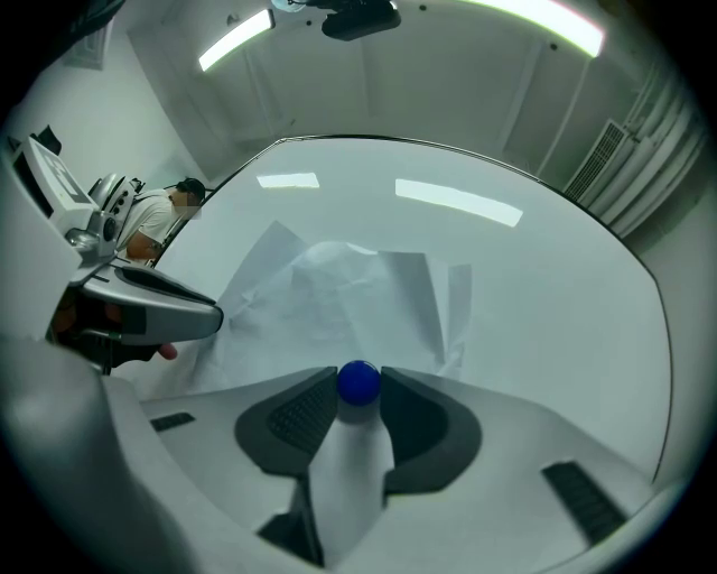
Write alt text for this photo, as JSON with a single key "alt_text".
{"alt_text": "Fisheye view of a gripper holding a small blue ball above a white surface with crumpled paper on it"}
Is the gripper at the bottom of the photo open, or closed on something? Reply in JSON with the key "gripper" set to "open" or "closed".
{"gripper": "closed"}
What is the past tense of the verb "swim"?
The past tense of "swim" is "swam".
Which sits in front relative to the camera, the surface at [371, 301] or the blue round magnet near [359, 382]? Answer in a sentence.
In the comparison between the surface at [371, 301] and the blue round magnet near [359, 382], the closer to the camera is the blue round magnet near [359, 382].
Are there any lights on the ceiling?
Yes, there are.
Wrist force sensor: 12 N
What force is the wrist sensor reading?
The wrist force sensor reads 12 N.
